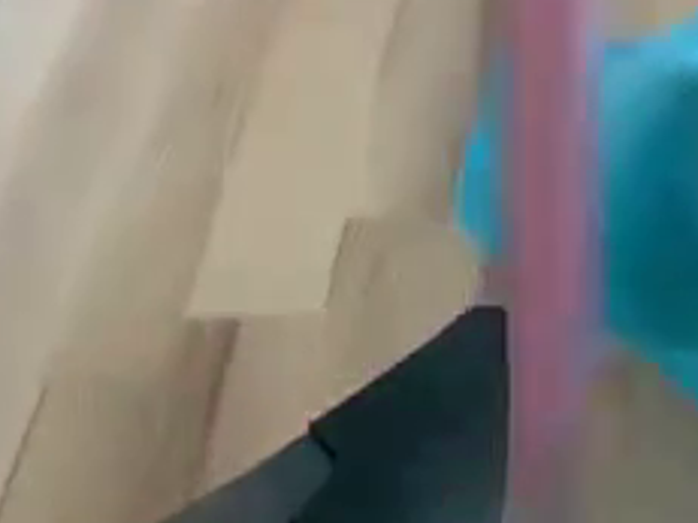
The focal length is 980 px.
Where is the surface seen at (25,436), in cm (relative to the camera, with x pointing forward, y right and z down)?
(30.1, -8.5, 4.7)

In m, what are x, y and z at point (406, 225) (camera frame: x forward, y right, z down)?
(0.283, 0.017, -0.010)

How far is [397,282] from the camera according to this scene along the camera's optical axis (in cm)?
27.5

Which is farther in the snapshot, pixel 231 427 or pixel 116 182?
pixel 116 182

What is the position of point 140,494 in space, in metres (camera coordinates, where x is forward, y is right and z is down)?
(0.276, -0.051, 0.059)

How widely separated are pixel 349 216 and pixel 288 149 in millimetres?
37

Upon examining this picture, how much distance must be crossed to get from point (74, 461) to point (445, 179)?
4.89 inches

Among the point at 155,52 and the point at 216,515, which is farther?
the point at 155,52

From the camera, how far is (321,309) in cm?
28.0

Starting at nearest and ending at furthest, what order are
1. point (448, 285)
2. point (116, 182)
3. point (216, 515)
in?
point (216, 515) → point (448, 285) → point (116, 182)

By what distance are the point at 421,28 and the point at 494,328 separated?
9.30 inches

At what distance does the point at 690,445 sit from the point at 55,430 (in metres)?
0.174

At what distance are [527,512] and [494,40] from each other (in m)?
0.148

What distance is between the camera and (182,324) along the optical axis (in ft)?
0.980

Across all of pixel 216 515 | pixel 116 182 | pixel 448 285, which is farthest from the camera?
pixel 116 182

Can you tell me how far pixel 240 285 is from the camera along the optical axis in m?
0.297

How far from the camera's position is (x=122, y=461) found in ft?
0.930

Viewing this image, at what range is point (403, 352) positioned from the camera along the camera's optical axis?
0.262 m

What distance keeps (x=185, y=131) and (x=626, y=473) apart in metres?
0.189

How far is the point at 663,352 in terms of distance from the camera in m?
0.205

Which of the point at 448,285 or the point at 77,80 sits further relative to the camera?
the point at 77,80

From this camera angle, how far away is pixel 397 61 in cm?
31.6

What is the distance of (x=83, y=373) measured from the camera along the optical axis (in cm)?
30.5
